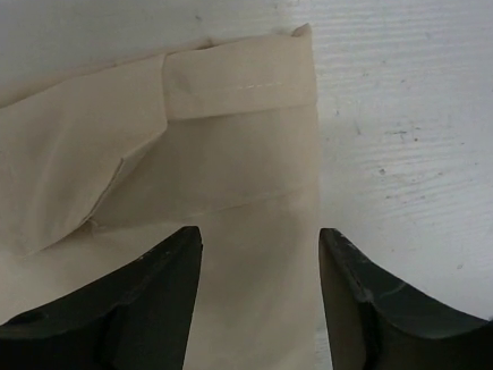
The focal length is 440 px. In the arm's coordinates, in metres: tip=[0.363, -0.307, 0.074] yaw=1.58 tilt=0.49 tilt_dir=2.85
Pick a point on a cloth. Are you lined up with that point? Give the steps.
Cloth: at (28, 174)
Where the gripper would land: (256, 202)
Gap right in the picture: about -0.083 m
Gap up in the picture: about 0.016 m
Picture right, in the arm's axes = (cos(yaw), sin(yaw)) = (cos(1.58), sin(1.58)) = (-0.009, 1.000)
Picture up, in the arm's axes = (-sin(yaw), cos(yaw)) = (-1.000, -0.009)
Move = gap right * picture right + gap up * picture up = -0.083 * (-0.009, 1.000) + 0.016 * (-1.000, -0.009) = (-0.015, -0.083) m
New position = tip + move = (0.363, -0.307) + (-0.015, -0.083) = (0.348, -0.390) m
Distance to move = sqrt((-0.015)^2 + (-0.083)^2) = 0.084 m
Lined up (within 0.02 m)? 0.084 >= 0.02, so no
